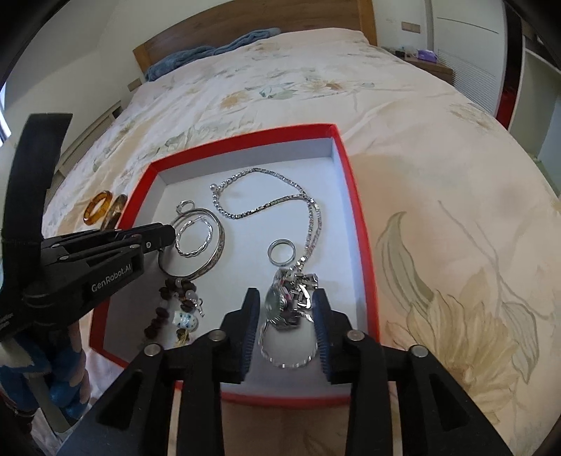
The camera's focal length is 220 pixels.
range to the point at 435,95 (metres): 0.251
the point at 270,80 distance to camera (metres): 0.410
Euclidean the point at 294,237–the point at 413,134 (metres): 0.179
